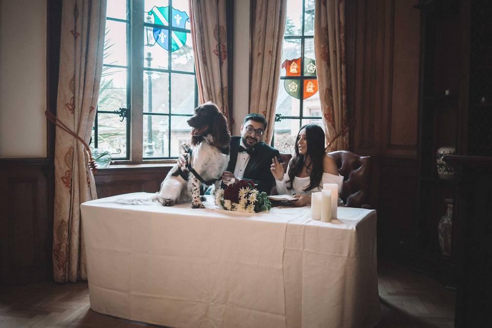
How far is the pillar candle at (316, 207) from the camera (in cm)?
204.7
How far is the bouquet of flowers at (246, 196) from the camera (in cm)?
224.0
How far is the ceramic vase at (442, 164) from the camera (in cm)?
324.2
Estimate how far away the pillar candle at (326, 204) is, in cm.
199.0
